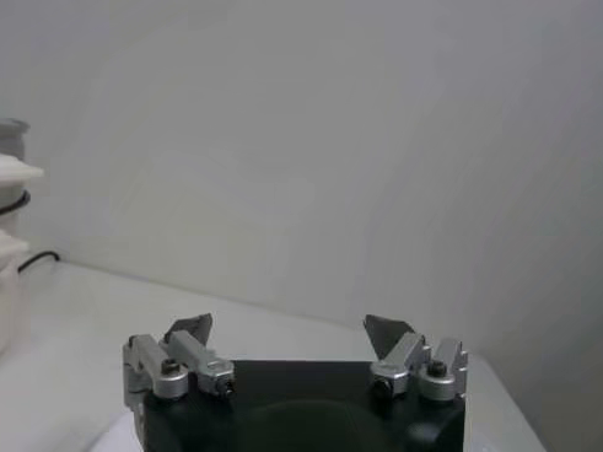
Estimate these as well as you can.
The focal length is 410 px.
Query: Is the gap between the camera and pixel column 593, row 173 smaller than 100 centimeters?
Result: Yes
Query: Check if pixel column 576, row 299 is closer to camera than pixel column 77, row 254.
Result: Yes
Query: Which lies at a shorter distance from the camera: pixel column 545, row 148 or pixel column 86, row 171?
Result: Pixel column 545, row 148
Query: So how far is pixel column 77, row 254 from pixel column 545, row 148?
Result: About 66.9 centimeters
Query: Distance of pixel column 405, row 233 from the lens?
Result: About 54.5 centimeters
